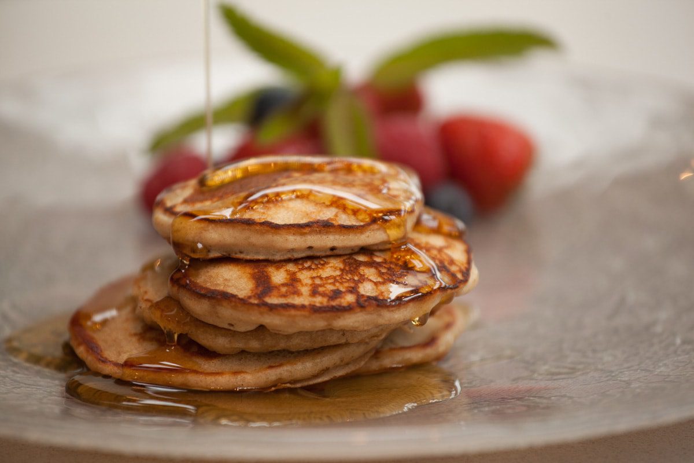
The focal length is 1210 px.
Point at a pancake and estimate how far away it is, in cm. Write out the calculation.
Pixel: (187, 358)
Edge pixels: (70, 333), (358, 366)
Apparent size = sqrt((358 - 70)^2 + (366 - 333)^2) = 290 px
Real size: about 6.2 cm
Distance from the camera = focal length * real size / apparent size = 1210 * 6.2 / 290 = 25.9 cm
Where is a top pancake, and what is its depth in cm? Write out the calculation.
Pixel: (289, 208)
Edge pixels: (152, 218), (420, 199)
Apparent size = sqrt((420 - 152)^2 + (218 - 199)^2) = 269 px
Real size: about 5.8 cm
Distance from the camera = focal length * real size / apparent size = 1210 * 5.8 / 269 = 26.1 cm
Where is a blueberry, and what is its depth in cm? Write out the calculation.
Pixel: (451, 201)
Edge pixels: (429, 188), (474, 213)
Apparent size = sqrt((474 - 429)^2 + (213 - 188)^2) = 51 px
Real size: about 1.5 cm
Distance from the camera = focal length * real size / apparent size = 1210 * 1.5 / 51 = 35.6 cm
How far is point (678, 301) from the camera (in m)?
0.299
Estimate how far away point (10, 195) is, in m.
0.341
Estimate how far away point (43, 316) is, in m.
0.292
